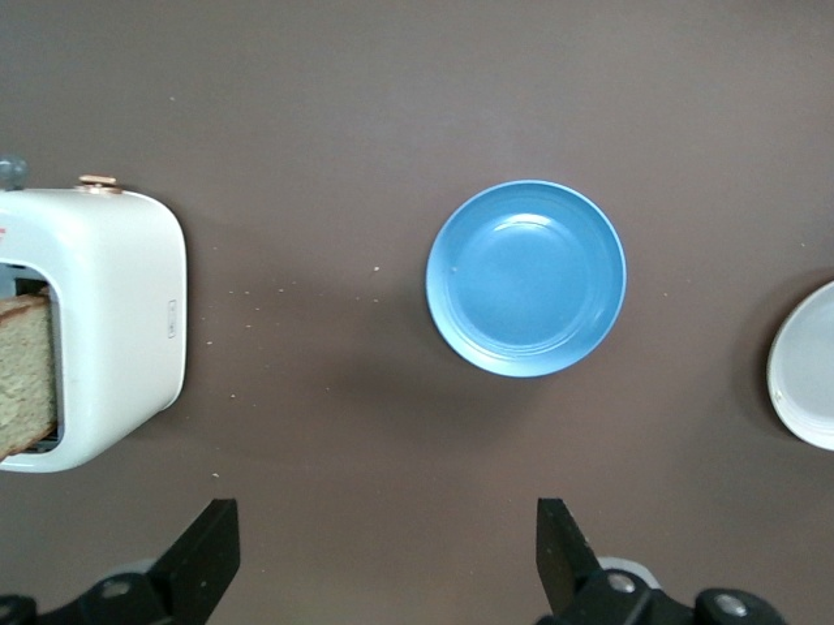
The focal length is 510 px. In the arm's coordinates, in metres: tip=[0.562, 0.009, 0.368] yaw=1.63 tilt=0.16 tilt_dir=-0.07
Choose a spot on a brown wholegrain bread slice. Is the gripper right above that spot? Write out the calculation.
Brown wholegrain bread slice: pixel (26, 371)
Spot straight below the gripper: (418, 288)
Offset right in the picture ≈ -0.282 m
Offset up in the picture ≈ -0.022 m
Picture right, in the arm's axes = (cos(yaw), sin(yaw)) = (cos(1.63), sin(1.63)) = (-0.059, 0.998)
Picture up, in the arm's axes = (-sin(yaw), cos(yaw)) = (-0.998, -0.059)
Move = offset right · picture right + offset up · picture up = -0.282 · (-0.059, 0.998) + (-0.022) · (-0.998, -0.059) = (0.039, -0.280) m
New position = tip + move = (0.562, 0.009) + (0.039, -0.280) = (0.601, -0.271) m
Distance to move = √(0.039² + (-0.280)²) = 0.283 m
Lined up (within 0.02 m)? 0.283 ≥ 0.02, so no
